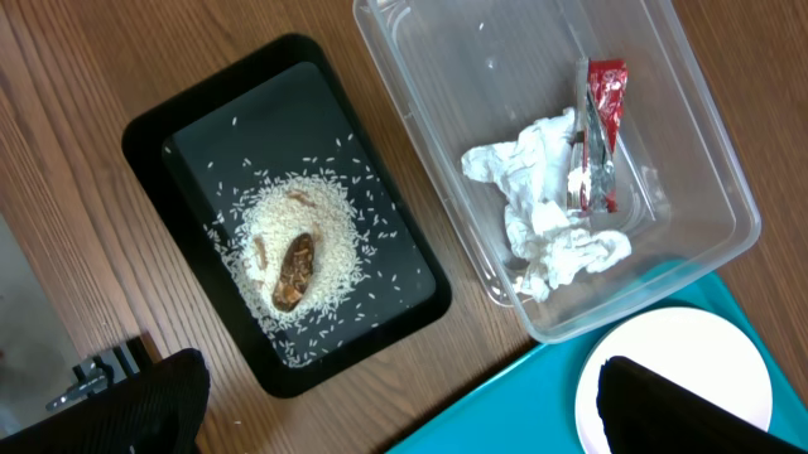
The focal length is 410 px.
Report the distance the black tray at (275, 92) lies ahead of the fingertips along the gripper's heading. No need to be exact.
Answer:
about 31 centimeters
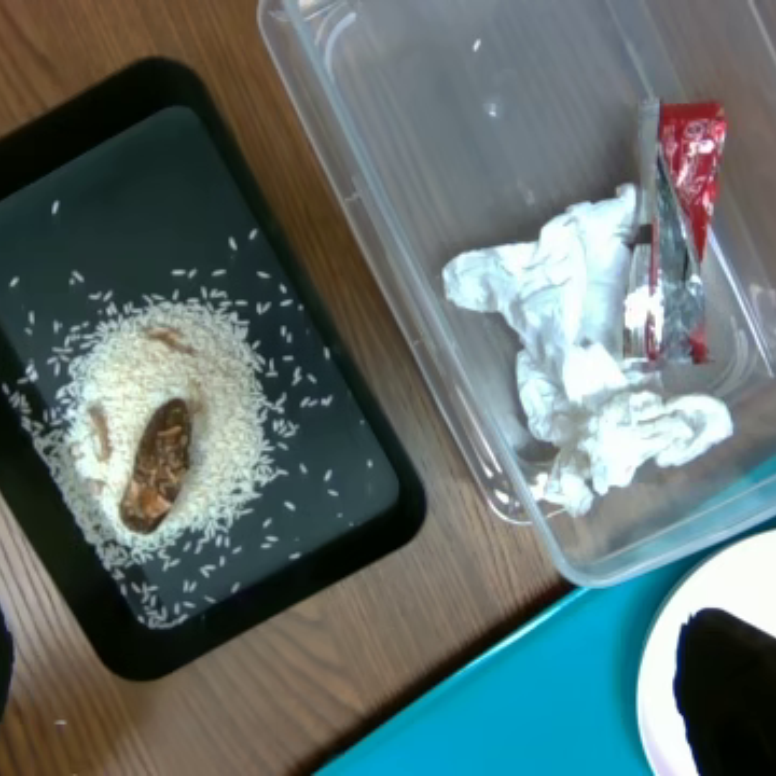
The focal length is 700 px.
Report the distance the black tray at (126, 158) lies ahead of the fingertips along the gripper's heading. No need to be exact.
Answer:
about 31 centimeters
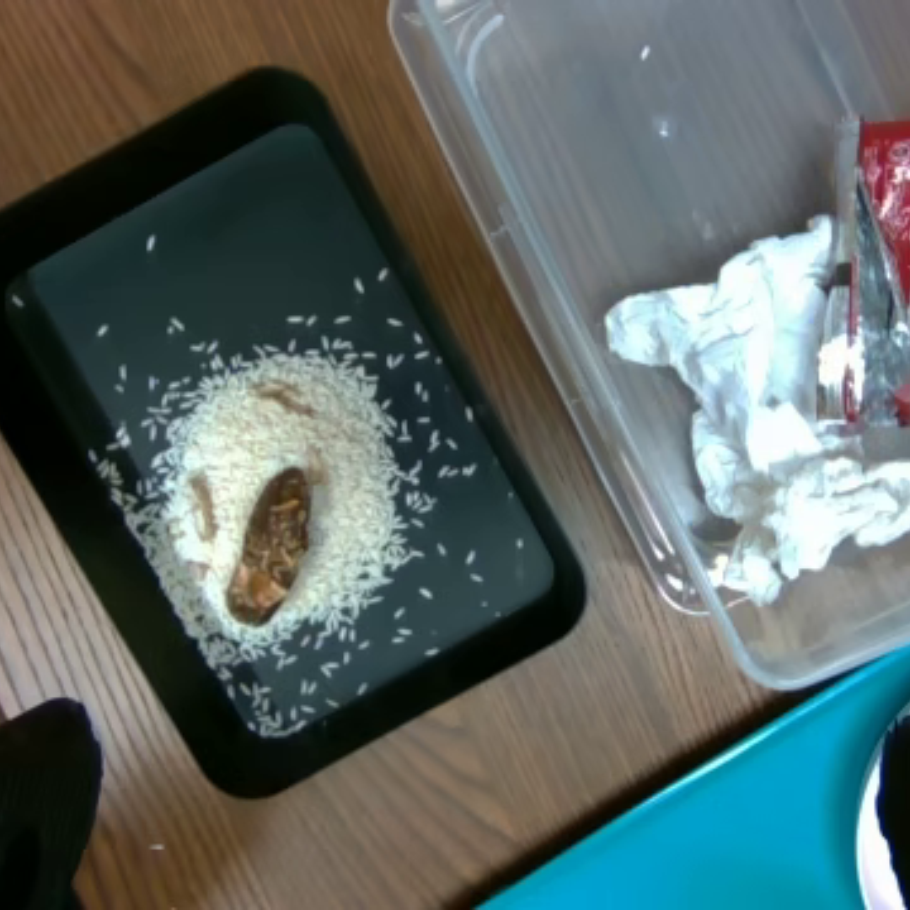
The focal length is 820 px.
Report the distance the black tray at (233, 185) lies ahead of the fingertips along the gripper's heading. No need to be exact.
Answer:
about 31 centimeters
